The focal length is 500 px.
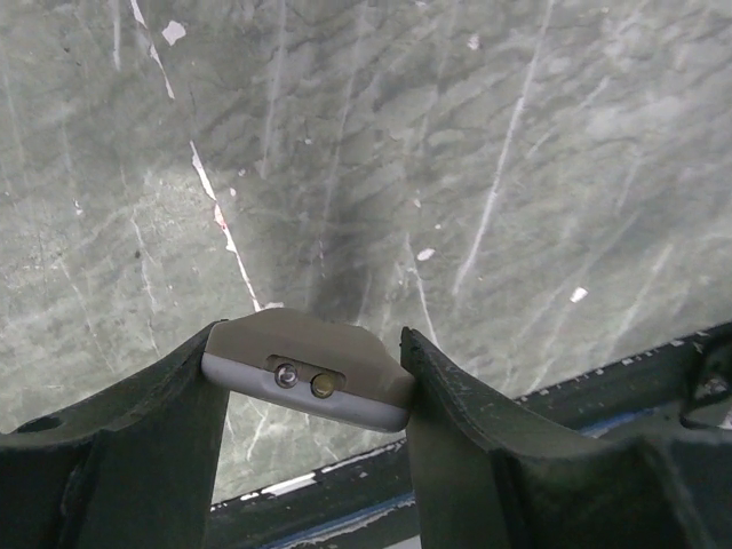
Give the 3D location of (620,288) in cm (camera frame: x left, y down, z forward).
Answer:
(-14.9, 0.8, 29.7)

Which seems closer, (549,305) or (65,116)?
(65,116)

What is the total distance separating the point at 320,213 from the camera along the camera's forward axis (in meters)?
0.214

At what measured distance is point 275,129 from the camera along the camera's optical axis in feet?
0.620

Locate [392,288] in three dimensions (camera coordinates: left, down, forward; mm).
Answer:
(-13, 7, 248)

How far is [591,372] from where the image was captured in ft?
1.101

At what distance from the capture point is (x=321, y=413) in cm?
12.0

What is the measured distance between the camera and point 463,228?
240mm

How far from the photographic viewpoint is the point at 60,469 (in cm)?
5.3

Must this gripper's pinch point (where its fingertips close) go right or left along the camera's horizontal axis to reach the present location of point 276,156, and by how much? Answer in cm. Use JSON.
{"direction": "left", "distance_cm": 2.1}

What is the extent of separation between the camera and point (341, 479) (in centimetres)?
32.2

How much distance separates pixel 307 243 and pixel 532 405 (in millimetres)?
208

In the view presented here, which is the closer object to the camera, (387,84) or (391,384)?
(391,384)

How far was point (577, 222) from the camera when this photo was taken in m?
0.259

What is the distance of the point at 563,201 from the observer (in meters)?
0.249

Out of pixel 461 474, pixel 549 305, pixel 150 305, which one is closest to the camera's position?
pixel 461 474

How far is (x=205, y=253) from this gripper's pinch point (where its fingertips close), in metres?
0.085

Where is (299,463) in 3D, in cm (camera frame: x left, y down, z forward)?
(4.2, 11.7, 30.3)

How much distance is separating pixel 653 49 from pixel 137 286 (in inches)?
9.62

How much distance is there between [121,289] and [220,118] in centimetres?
8.6

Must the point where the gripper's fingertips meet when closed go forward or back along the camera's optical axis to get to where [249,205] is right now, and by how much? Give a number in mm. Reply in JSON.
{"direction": "forward", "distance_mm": 54}

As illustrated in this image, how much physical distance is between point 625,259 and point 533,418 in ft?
0.773

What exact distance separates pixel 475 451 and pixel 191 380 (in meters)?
0.061

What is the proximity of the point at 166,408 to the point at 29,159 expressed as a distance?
13.5cm

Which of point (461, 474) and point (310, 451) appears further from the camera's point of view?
point (310, 451)

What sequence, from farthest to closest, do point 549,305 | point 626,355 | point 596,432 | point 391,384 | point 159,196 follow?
point 596,432
point 626,355
point 549,305
point 159,196
point 391,384

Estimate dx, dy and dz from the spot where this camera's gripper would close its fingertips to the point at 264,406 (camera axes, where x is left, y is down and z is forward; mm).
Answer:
(41, 54, 119)
